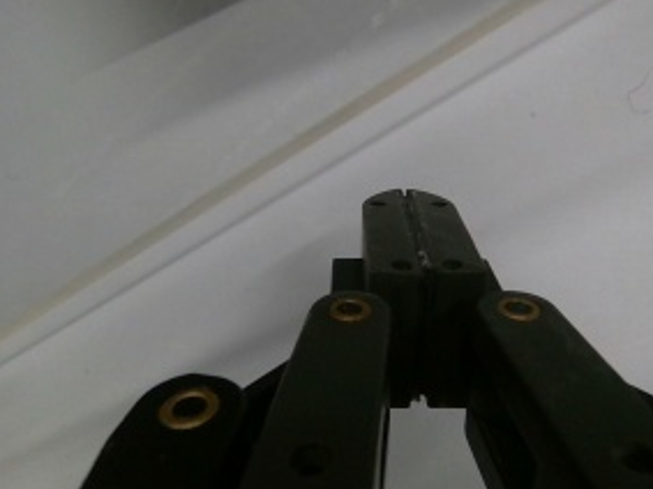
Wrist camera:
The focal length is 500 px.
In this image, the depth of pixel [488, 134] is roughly fourteen centimetres.
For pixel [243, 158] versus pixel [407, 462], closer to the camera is pixel [407, 462].
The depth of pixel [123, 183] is fourteen centimetres.
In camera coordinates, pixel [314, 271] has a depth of thirteen centimetres.
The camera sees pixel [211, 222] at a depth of fourteen centimetres.
